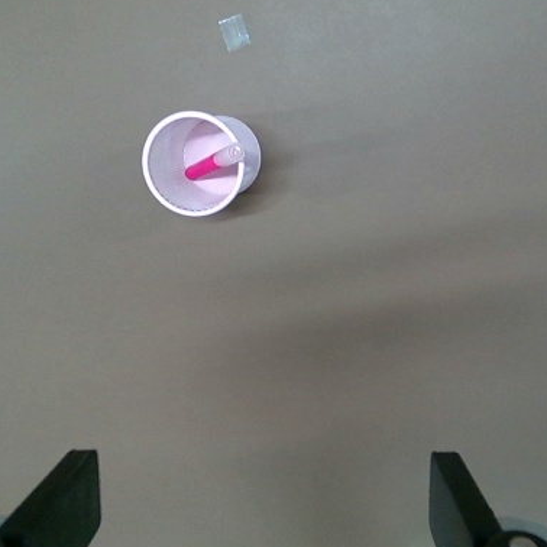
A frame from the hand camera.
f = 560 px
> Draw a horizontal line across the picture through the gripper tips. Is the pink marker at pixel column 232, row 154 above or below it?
above
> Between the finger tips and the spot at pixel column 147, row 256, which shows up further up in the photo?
the spot at pixel column 147, row 256
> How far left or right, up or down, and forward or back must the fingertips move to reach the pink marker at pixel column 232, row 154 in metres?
0.048 left, 0.116 up and 0.313 forward
